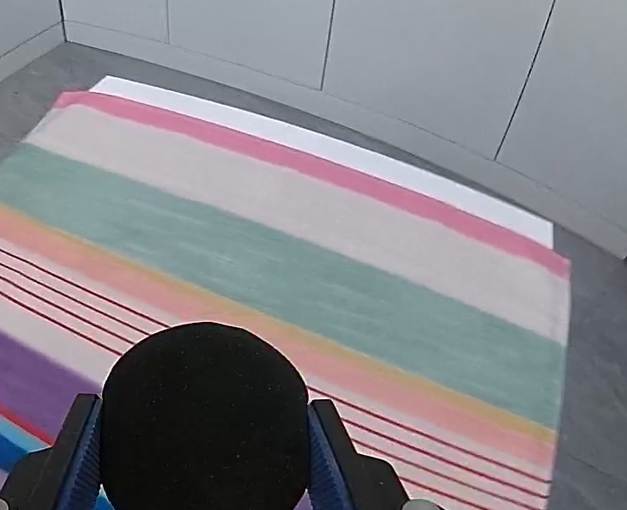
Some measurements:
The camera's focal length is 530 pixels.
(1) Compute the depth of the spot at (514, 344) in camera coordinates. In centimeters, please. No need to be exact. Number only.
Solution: 42
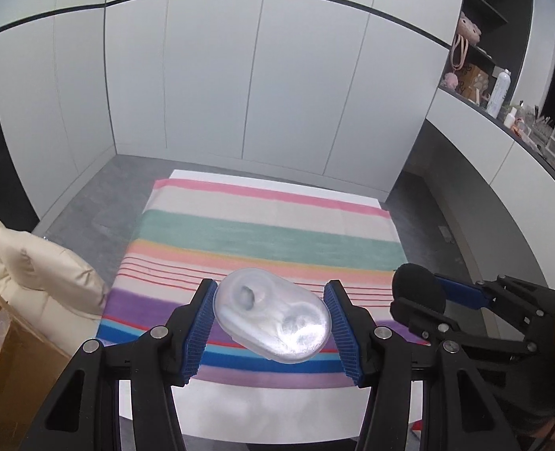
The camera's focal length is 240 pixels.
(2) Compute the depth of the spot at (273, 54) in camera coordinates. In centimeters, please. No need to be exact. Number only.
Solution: 91
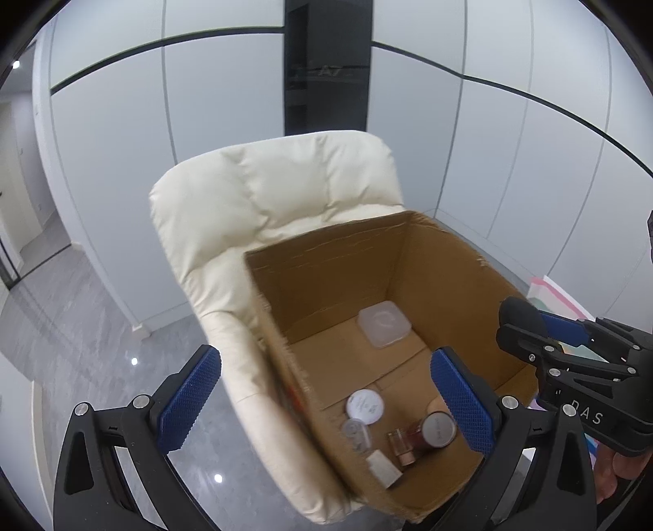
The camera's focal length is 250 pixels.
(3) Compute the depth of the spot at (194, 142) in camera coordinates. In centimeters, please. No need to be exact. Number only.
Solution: 61
